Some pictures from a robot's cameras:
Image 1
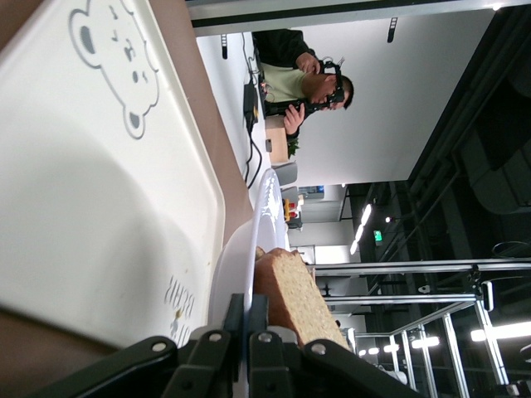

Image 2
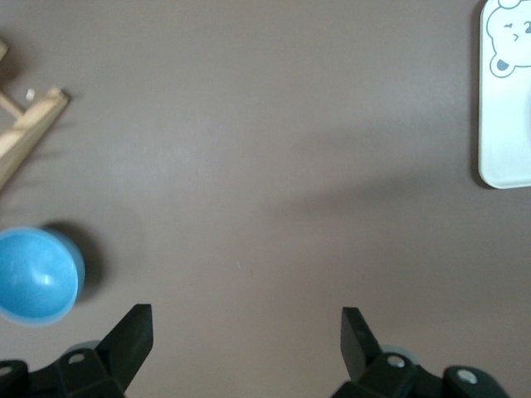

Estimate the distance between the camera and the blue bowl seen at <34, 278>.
471 mm

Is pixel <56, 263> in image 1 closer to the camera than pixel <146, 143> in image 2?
Yes

